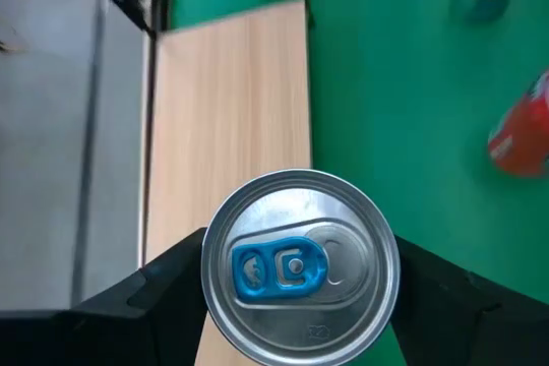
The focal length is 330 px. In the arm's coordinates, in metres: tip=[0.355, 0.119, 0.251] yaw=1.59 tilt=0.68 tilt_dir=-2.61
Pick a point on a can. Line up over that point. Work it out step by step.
Can: pixel (297, 266)
Where the gripper would land: (293, 243)
Gap right in the picture ≈ 0.008 m
Gap up in the picture ≈ -0.007 m
Picture right, in the arm's axes = (cos(yaw), sin(yaw)) = (cos(1.59), sin(1.59)) = (-0.019, 1.000)
Picture up, in the arm's axes = (-sin(yaw), cos(yaw)) = (-1.000, -0.019)
Move = gap right × picture right + gap up × picture up = 0.008 × (-0.019, 1.000) + (-0.007) × (-1.000, -0.019) = (0.007, 0.008) m
Goal = tip + move = (0.355, 0.119) + (0.007, 0.008) = (0.362, 0.127) m
Distance to move = √(0.007² + 0.008²) = 0.011 m
Lined up to begin with (within 0.02 m)? 0.011 < 0.02, so yes
